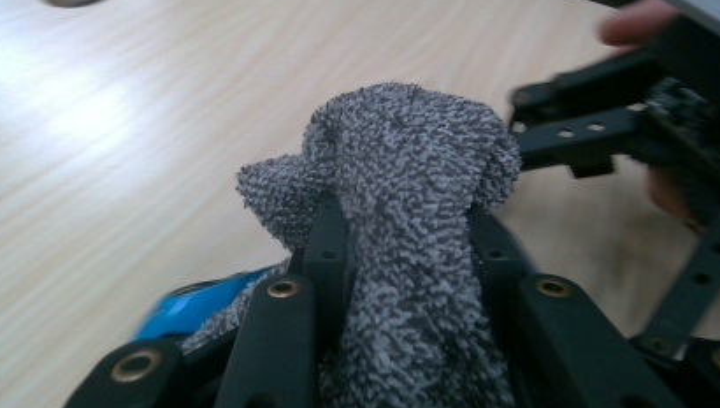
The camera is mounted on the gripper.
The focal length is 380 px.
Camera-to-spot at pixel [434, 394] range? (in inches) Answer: 2.5
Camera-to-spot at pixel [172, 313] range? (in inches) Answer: 4.8
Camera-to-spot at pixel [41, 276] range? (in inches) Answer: 6.3
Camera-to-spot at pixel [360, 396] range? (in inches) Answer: 2.4
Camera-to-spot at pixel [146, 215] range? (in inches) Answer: 7.1
